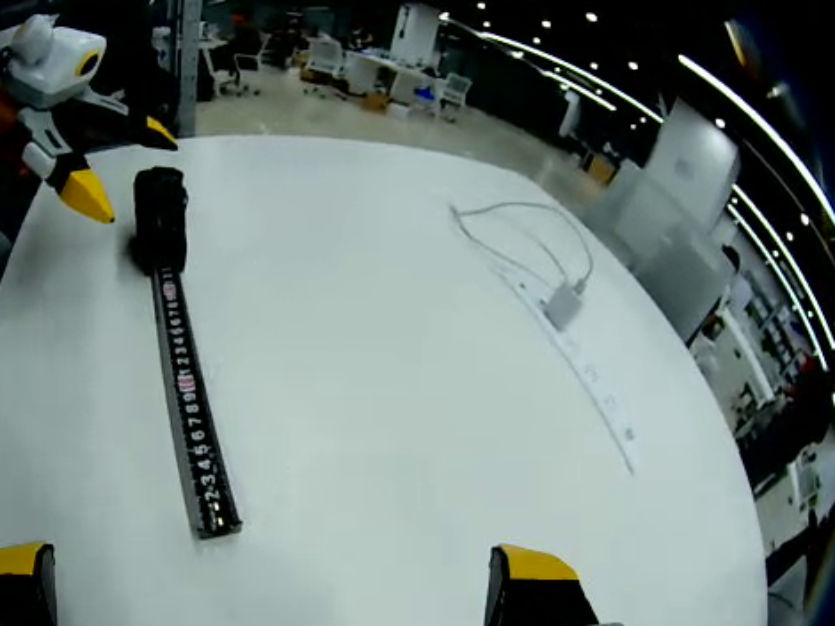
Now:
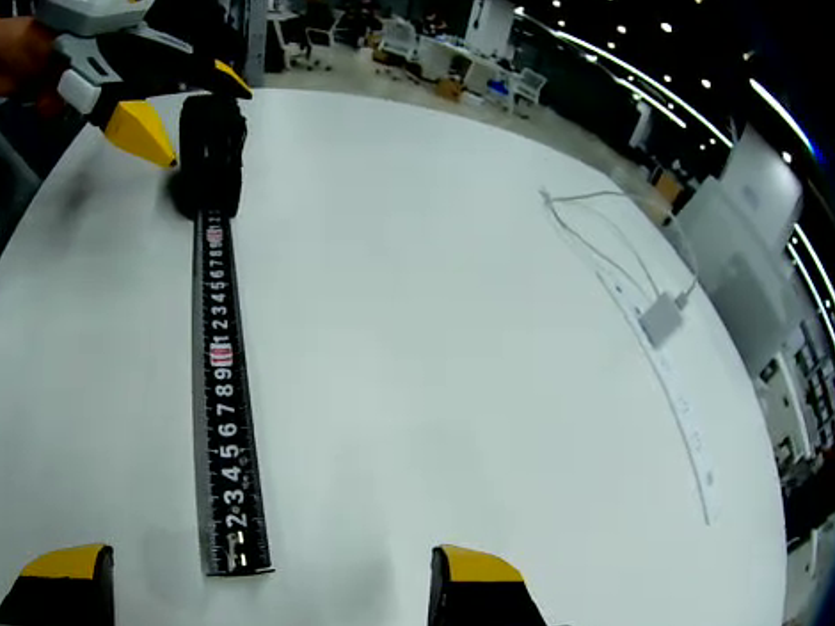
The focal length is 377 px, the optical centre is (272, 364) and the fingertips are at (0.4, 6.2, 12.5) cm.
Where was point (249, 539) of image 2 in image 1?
[223, 506]
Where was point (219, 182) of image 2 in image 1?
[170, 241]
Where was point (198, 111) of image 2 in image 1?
[146, 186]
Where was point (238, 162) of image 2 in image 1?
[183, 226]
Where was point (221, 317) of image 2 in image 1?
[182, 355]
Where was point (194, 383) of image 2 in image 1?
[168, 407]
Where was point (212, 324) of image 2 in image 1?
[176, 361]
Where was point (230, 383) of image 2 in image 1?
[195, 403]
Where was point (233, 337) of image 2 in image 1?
[194, 369]
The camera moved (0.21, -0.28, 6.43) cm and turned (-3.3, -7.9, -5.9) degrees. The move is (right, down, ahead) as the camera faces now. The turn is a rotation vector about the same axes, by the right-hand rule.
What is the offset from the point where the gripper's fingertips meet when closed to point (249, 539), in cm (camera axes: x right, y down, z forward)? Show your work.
Match in image 1: (223, 506)
Lens distortion: small
Corrected for the turn = (223, 506) rotated by (3.3, 7.9, 5.9) degrees = (263, 477)
Disparity in y = 477 − 539 = -62 px
Pixels from centre = 477 − 364 = 113 px
Depth = (focal length × move down − pixels from centre × move ahead) / disparity = (377 × (-0.28) − 113 × 6.43) / (-62) = (-105.56 − 726.59) / (-62) = -832.15 / (-62) = 13.4 cm
Right of the camera ≈ -0.9 cm
Down from the camera ≈ 6.7 cm
Offset = (right, down, depth) − fingertips = (-0.9, 6.7, 13.4) − (0.4, 6.2, 12.5) = (-1.3, 0.5, 0.9) cm
Between the fingers? maybe
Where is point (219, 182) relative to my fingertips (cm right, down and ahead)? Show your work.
Match in image 1: (170, 241)
Lens distortion: too large to triangulate
Depth by eye ≈ 23.6 cm
Right of the camera ≈ -3.7 cm
Down from the camera ≈ -12.6 cm
Offset = (right, down, depth) − fingertips = (-3.7, -12.6, 23.6) − (0.4, 6.2, 12.5) = (-4.1, -18.8, 11.1) cm
Between the fingers? no
